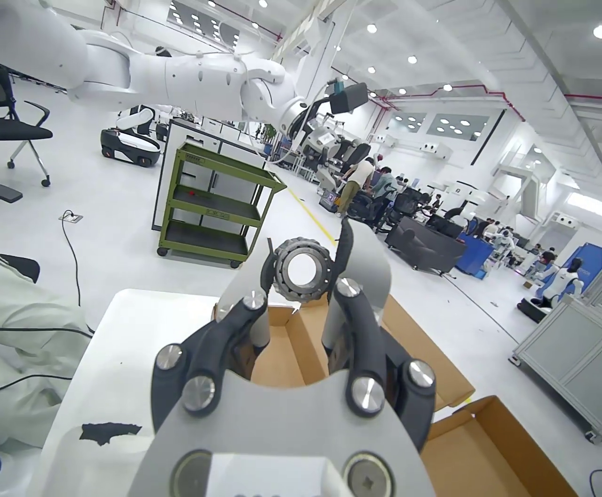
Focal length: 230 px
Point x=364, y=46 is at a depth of 4.61 meters.
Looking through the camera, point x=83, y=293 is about 1.06 meters away.
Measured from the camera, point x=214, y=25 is 5.17 meters away.
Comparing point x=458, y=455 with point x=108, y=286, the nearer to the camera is point x=458, y=455.
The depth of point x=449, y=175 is 5.17 meters.
